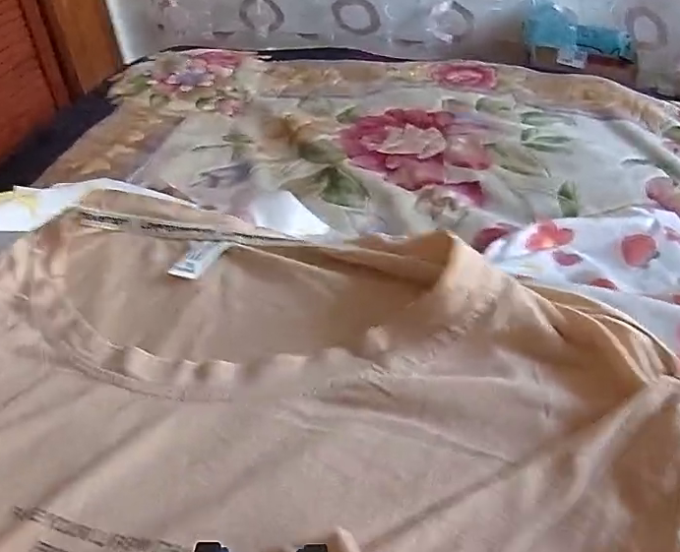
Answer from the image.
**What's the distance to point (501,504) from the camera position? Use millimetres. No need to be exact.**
Approximately 181 millimeters.

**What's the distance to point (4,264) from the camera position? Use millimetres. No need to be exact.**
Approximately 313 millimeters.

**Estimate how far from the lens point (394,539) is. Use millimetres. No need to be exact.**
Approximately 175 millimeters.

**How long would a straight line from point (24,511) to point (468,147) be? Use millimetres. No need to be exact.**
Approximately 876 millimeters.

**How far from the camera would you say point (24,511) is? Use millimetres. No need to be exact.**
Approximately 191 millimeters.

